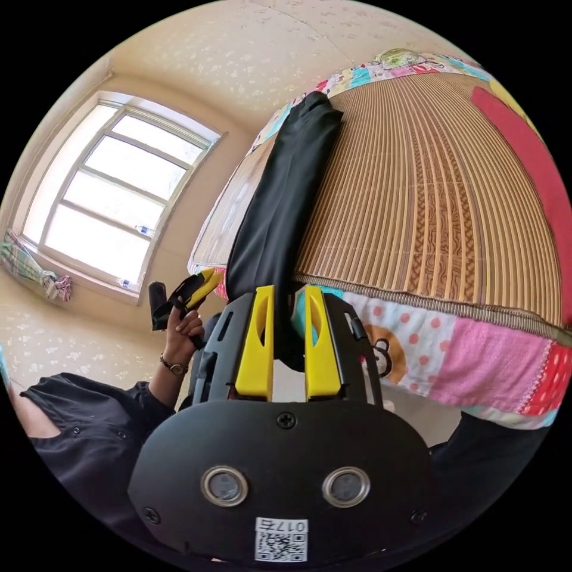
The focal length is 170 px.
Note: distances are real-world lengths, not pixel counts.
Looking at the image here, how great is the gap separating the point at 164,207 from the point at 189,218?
35.0 cm

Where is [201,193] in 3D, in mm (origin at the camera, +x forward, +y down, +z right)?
(1394, -992, -826)

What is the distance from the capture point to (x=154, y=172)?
116.9 centimetres

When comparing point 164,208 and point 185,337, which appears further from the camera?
point 164,208

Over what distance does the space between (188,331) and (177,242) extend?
1.459 metres

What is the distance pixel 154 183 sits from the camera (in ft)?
3.976

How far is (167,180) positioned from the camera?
50.88 inches

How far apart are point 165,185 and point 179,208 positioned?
0.396 metres

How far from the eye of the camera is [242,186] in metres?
0.755

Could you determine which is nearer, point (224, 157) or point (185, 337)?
point (185, 337)

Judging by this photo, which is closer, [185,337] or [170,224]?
[185,337]

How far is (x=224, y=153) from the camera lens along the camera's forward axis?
1.394m

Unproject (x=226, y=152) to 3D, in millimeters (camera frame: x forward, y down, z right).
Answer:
(1400, -1527, -622)

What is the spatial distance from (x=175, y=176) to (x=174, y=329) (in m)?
1.938

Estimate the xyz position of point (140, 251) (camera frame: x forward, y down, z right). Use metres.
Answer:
(1.274, -0.410, -1.420)

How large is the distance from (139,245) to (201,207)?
742 millimetres

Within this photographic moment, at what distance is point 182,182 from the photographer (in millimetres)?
1367

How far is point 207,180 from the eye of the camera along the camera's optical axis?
1389 mm

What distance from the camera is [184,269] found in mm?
1469

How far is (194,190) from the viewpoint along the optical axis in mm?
1354

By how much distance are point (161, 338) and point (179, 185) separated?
159.8 cm
